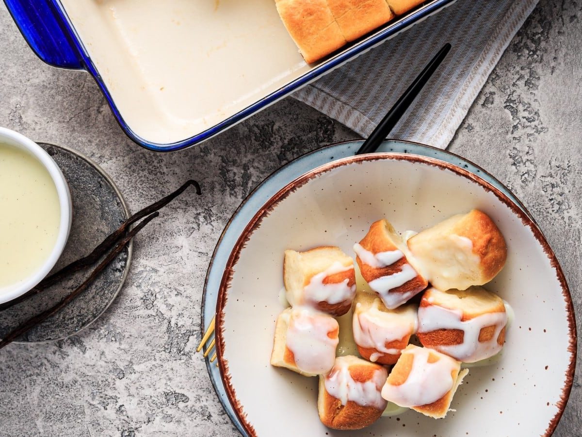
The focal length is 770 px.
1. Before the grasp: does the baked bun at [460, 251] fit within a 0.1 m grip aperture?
Yes.
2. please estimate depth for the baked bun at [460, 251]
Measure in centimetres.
The estimated depth of the baked bun at [460, 251] from the camera is 46.7 cm.
